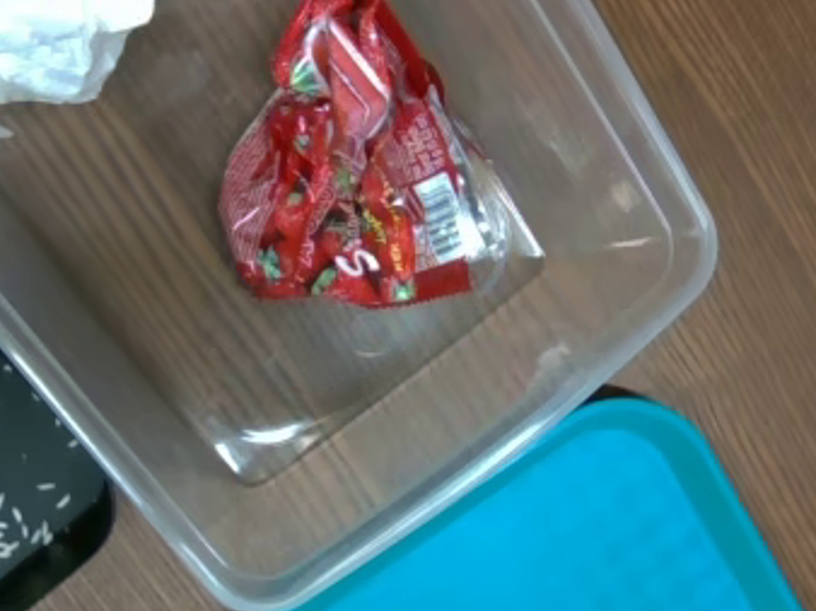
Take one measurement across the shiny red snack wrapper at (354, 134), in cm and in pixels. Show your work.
Physical span ≈ 8.5 cm
Edges: (229, 162), (448, 114)
Span in pixels = √((448 − 229)² + (162 − 114)²) = 224 px
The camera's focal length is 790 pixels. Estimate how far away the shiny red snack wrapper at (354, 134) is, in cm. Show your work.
Depth = focal length × physical span ÷ span in pixels = 790 × 8.5 ÷ 224 = 30.0 cm
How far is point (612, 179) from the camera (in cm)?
25.0
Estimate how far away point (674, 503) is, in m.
0.35
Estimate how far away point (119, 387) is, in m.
0.28
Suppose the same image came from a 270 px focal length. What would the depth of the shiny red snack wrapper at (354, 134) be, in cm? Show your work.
Depth = focal length × physical span ÷ span in pixels = 270 × 8.5 ÷ 224 = 10.2 cm
